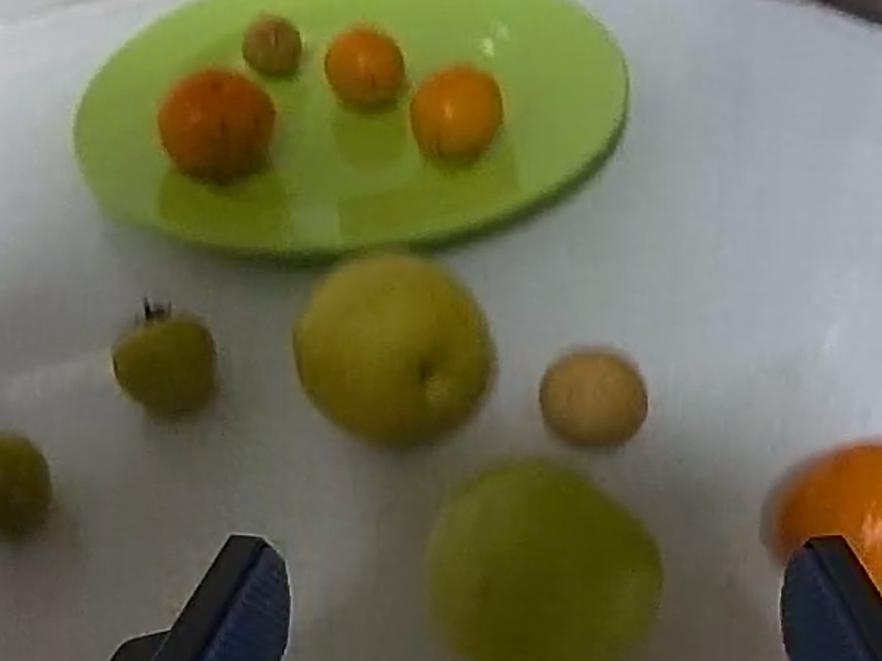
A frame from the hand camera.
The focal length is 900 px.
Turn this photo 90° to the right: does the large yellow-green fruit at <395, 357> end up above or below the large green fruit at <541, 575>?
above
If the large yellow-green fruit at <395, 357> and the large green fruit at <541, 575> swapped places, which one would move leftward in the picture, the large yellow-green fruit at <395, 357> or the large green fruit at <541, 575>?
the large green fruit
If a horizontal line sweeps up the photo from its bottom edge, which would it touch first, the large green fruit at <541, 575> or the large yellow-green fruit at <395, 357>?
the large green fruit
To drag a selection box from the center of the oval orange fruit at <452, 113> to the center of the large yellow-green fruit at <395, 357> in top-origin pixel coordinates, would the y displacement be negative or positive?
positive
